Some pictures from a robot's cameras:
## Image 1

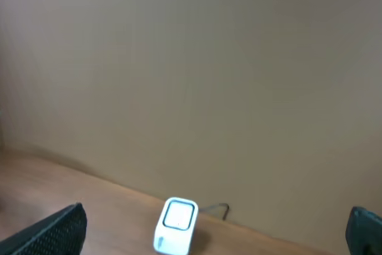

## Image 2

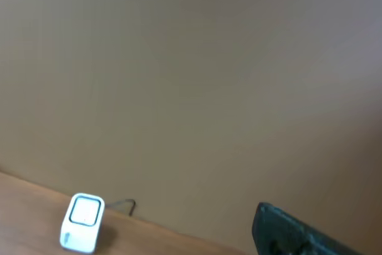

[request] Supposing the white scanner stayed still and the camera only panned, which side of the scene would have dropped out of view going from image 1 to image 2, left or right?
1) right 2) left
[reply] 2) left
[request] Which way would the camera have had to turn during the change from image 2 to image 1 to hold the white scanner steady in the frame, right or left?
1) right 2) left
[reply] 1) right
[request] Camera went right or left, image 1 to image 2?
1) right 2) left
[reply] 1) right
